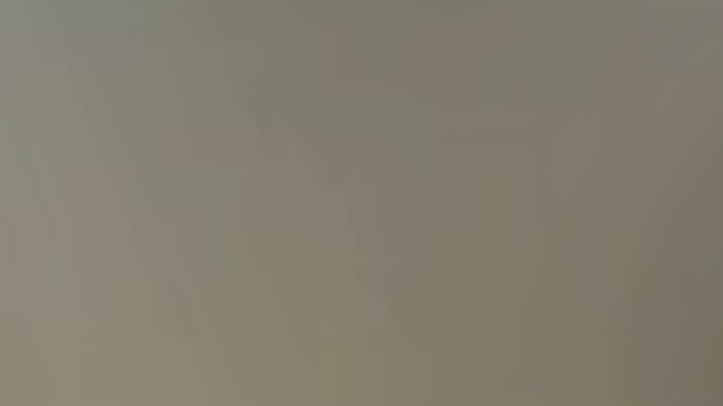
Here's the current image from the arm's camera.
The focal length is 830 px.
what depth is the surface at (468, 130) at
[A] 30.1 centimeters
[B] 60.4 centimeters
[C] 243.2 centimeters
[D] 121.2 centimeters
[B] 60.4 centimeters
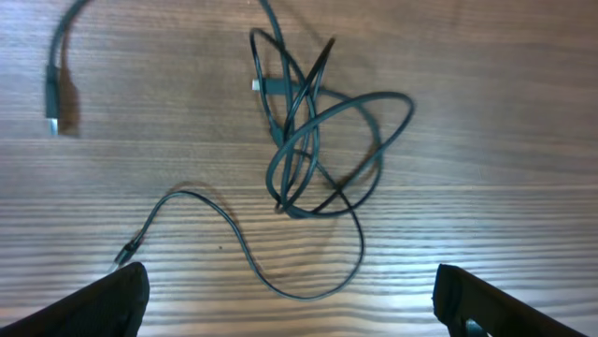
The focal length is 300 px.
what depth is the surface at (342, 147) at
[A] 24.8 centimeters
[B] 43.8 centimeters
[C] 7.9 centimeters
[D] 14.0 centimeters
[A] 24.8 centimeters
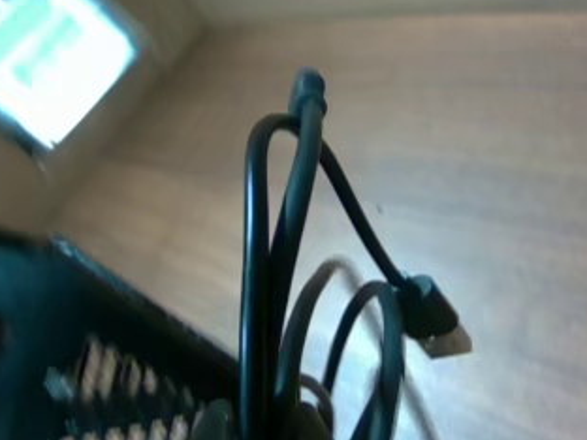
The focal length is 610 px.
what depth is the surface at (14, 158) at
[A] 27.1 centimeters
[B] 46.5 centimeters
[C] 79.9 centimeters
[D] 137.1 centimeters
[C] 79.9 centimeters
